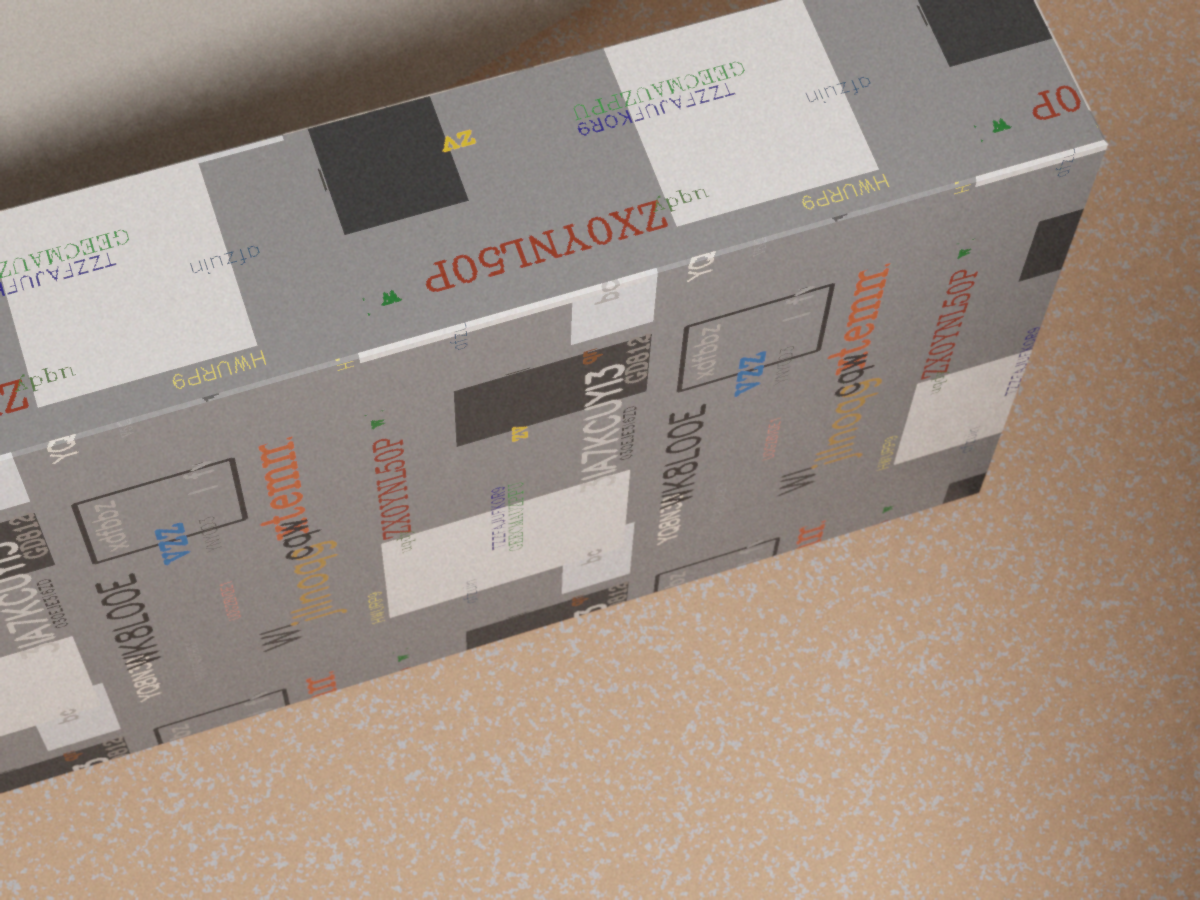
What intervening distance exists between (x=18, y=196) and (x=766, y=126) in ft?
0.71

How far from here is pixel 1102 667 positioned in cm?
69.4

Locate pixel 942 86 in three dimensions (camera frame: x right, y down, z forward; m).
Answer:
(0.073, -0.078, 0.562)

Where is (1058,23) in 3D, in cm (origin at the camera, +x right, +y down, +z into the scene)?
(13.6, -12.7, 78.4)

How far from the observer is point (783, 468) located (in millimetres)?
653

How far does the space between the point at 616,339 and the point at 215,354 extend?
87 millimetres

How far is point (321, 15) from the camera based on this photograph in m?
0.70

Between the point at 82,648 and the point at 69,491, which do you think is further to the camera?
the point at 82,648

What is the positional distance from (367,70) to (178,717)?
0.19 meters

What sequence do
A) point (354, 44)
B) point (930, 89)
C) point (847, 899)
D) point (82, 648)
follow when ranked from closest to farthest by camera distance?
1. point (930, 89)
2. point (82, 648)
3. point (847, 899)
4. point (354, 44)

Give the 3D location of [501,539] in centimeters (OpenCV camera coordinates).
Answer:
(-2.4, 2.2, 63.4)

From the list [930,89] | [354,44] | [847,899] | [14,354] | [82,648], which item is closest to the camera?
[14,354]

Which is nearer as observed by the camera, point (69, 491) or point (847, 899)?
point (69, 491)

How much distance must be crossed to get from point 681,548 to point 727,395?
0.08 m

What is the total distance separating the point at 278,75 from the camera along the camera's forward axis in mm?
706

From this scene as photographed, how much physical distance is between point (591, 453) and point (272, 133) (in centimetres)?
17.2

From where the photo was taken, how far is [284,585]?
61.5cm

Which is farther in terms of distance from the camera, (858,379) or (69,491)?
(858,379)

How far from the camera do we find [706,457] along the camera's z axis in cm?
63.2

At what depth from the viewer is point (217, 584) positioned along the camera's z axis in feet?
1.98

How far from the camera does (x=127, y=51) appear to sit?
654 mm

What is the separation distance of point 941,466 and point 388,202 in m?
0.20

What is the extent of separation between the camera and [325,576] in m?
0.62
